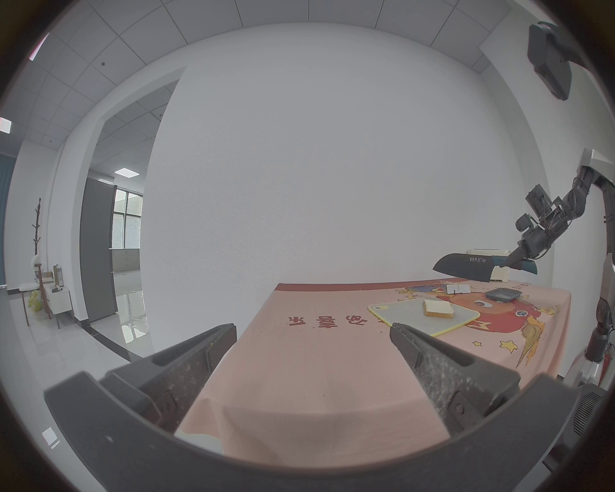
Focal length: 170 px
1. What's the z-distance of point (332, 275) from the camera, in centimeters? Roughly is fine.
About 71 centimeters.
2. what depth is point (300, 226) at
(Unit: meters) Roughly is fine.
About 0.71 meters.
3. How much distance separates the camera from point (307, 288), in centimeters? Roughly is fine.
About 63 centimeters.
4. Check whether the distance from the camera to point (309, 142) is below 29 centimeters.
No.
